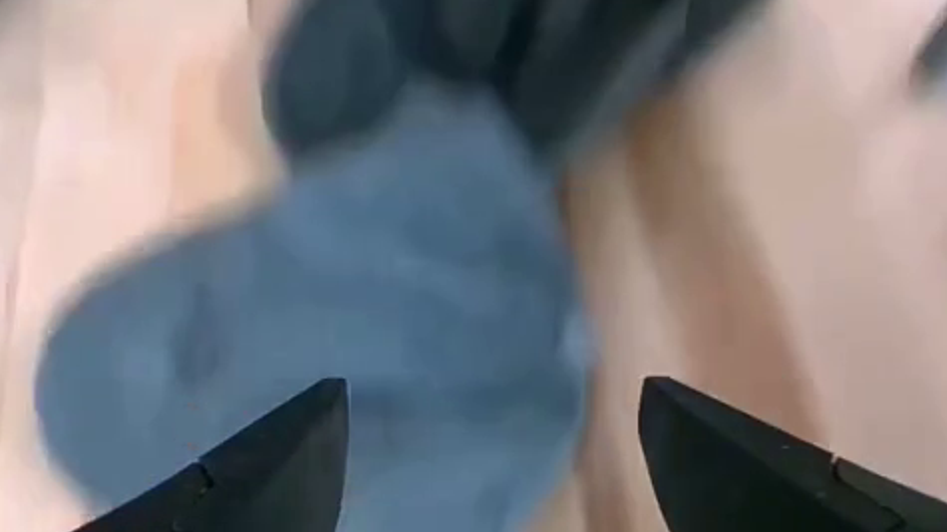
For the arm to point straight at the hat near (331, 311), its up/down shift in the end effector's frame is 30 mm down.
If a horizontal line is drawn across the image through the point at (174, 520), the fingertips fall above it.
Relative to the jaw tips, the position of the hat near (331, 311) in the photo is higher.
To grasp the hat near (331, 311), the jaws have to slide left.
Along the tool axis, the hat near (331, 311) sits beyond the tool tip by 113 mm.
